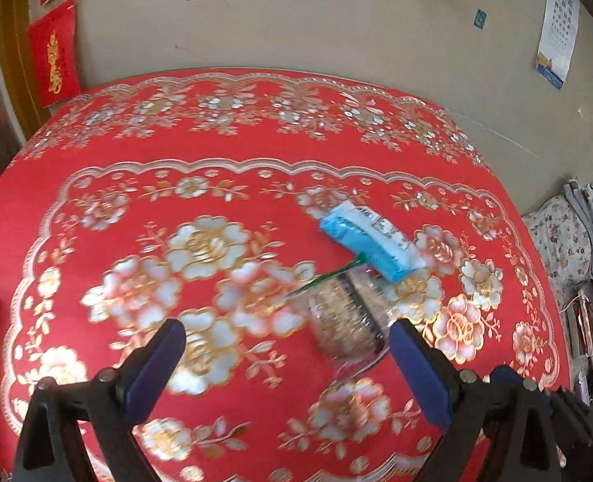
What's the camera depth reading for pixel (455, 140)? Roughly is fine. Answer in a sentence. The range from the camera to pixel (455, 140) is 368 mm.
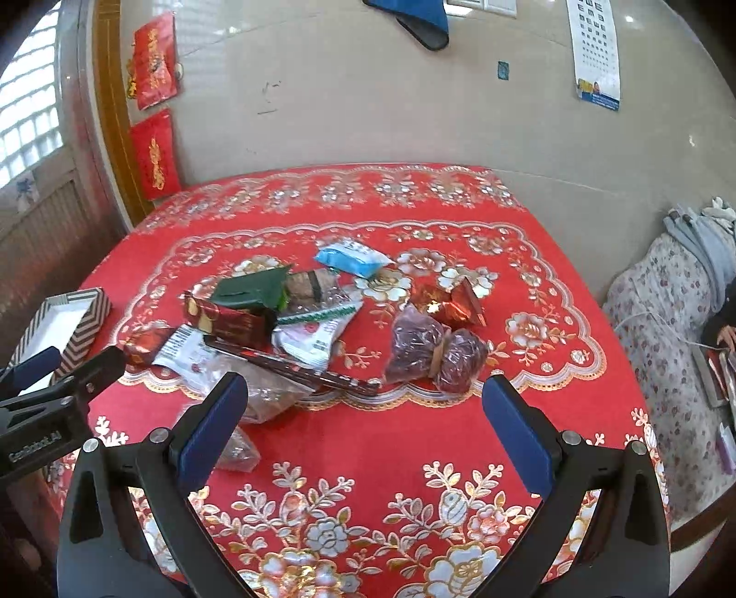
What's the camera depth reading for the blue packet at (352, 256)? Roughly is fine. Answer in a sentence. The range from the camera to the blue packet at (352, 256) is 297 mm.
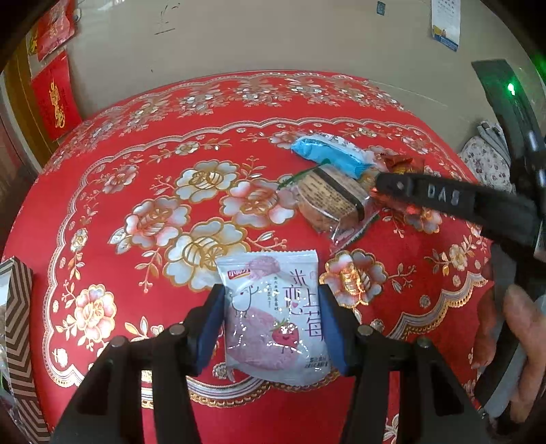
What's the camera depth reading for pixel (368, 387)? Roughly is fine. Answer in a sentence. The range from the camera to pixel (368, 387) is 48 mm.
